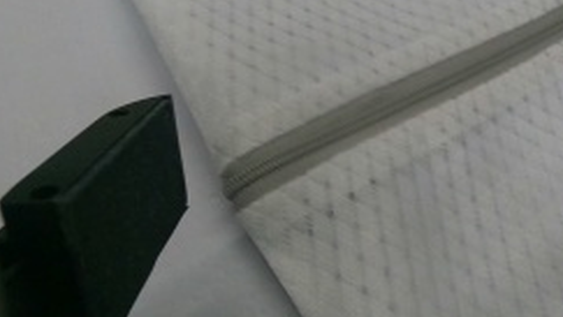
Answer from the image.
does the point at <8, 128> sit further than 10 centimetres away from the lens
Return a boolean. true
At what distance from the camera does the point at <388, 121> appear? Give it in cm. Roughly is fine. 14 centimetres
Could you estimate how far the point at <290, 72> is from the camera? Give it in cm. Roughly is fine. 16 centimetres
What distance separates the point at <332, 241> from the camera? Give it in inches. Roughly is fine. 5 inches
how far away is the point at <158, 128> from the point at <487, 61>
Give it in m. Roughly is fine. 0.11 metres
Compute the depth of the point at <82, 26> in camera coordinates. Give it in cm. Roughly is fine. 17 centimetres
